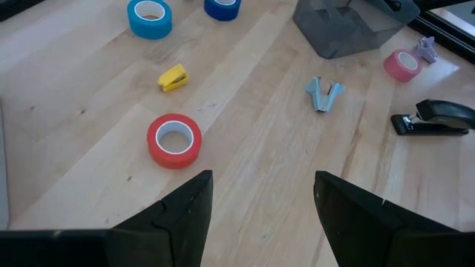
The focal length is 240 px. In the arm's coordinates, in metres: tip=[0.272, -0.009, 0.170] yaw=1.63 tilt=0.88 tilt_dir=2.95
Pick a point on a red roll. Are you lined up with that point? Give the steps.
Red roll: at (174, 139)
Where the gripper would land if lowered vertically: (202, 229)
Error right in the image ≈ -0.042 m
Error up in the image ≈ 0.101 m
Image right, in the arm's axes = (cos(yaw), sin(yaw)) = (cos(1.63), sin(1.63)) = (-0.059, 0.998)
Image up, in the arm's axes = (-sin(yaw), cos(yaw)) = (-0.998, -0.059)
Move = error right × image right + error up × image up = -0.042 × (-0.059, 0.998) + 0.101 × (-0.998, -0.059) = (-0.098, -0.048) m
Target = tip + move = (0.272, -0.009) + (-0.098, -0.048) = (0.174, -0.057) m
Length of the move = √((-0.098)² + (-0.048)²) = 0.109 m
Lined up (within 0.02 m)? 0.109 ≥ 0.02, so no
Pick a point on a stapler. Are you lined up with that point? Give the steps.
Stapler: at (435, 118)
Where the gripper would land if lowered vertically: (202, 229)
Error right in the image ≈ 0.332 m
Error up in the image ≈ 0.160 m
Image right, in the arm's axes = (cos(yaw), sin(yaw)) = (cos(1.63), sin(1.63)) = (-0.059, 0.998)
Image up, in the arm's axes = (-sin(yaw), cos(yaw)) = (-0.998, -0.059)
Move = error right × image right + error up × image up = 0.332 × (-0.059, 0.998) + 0.160 × (-0.998, -0.059) = (-0.179, 0.322) m
Target = tip + move = (0.272, -0.009) + (-0.179, 0.322) = (0.093, 0.313) m
Length of the move = √((-0.179)² + 0.322²) = 0.368 m
Lined up (within 0.02 m)? 0.368 ≥ 0.02, so no
